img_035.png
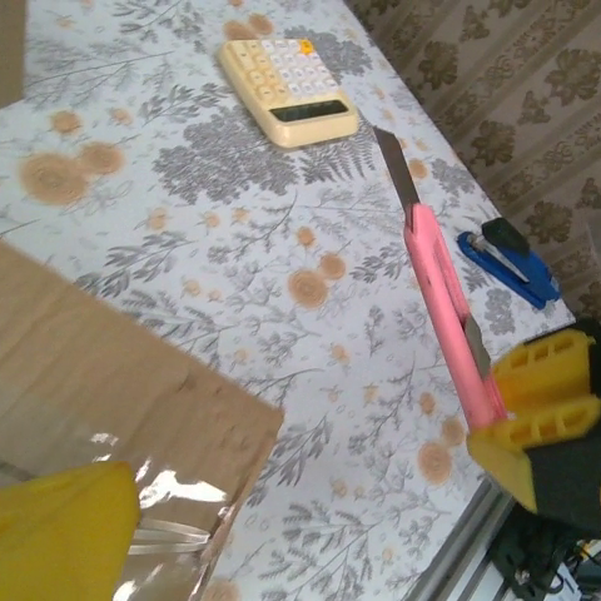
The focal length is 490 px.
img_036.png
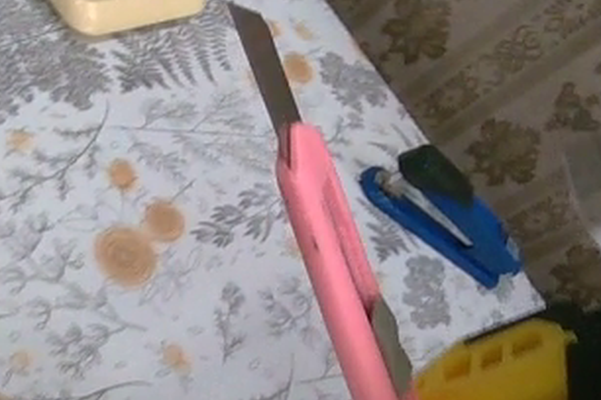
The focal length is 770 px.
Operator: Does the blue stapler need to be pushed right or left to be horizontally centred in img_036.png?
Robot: left
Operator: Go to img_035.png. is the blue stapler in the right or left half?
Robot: right
